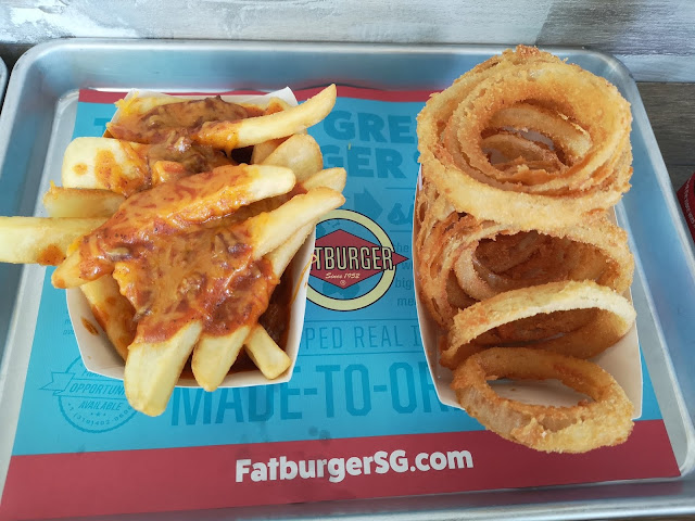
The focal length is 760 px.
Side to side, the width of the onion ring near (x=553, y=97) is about 0.092 meters.
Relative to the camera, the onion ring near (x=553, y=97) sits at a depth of 0.353 meters.
